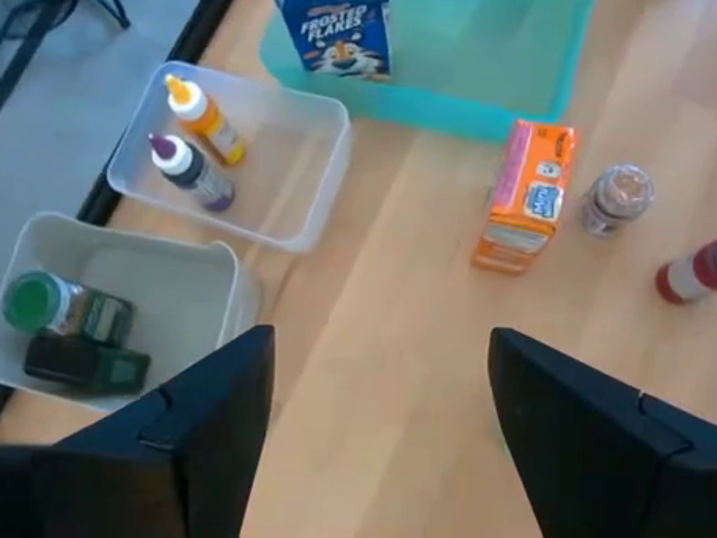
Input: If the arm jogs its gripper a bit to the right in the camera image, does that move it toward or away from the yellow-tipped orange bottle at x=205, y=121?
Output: away from
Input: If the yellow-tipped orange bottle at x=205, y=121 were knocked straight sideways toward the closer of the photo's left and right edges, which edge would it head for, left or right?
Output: left
